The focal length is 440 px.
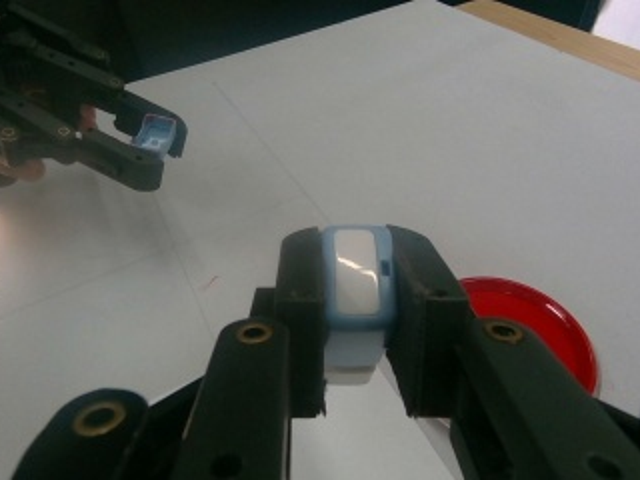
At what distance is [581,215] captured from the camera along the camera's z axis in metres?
0.263

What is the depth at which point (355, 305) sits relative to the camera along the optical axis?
0.084m

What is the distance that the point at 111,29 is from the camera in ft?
3.351

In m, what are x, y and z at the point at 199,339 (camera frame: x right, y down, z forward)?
(-0.062, 0.051, 0.222)

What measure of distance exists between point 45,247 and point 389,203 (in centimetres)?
22.5

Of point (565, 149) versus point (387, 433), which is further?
point (565, 149)

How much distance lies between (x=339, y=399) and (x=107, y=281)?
15.4cm

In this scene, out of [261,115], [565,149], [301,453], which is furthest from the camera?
[261,115]

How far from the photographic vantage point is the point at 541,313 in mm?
202

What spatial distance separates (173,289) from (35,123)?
0.351 feet

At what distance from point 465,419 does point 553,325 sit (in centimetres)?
15.0

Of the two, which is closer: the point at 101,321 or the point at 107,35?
the point at 101,321

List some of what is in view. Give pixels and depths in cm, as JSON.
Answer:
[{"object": "blue-and-white case", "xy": [355, 291], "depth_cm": 8.6}]

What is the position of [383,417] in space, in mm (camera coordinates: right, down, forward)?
(27, 77, 188)

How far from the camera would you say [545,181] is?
0.286m

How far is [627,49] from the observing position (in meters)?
0.447

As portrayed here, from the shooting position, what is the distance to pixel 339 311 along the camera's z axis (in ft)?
0.276

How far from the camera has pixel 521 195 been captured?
27.8 centimetres
